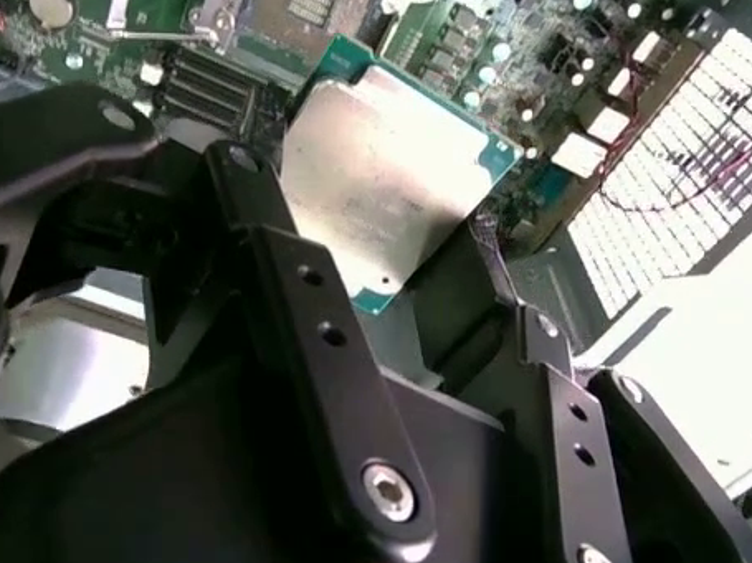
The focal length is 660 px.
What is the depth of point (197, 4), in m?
0.313
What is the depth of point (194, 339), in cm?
10.4
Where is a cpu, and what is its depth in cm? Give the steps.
Location: (387, 175)
Opposite edges: (303, 104), (447, 235)
Apparent size = √((447 − 303)² + (235 − 104)²) = 195 px
Actual size ≈ 4.7 cm
Distance = focal length × actual size ÷ apparent size = 660 × 4.7 ÷ 195 = 15.9 cm
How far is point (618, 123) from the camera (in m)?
0.317
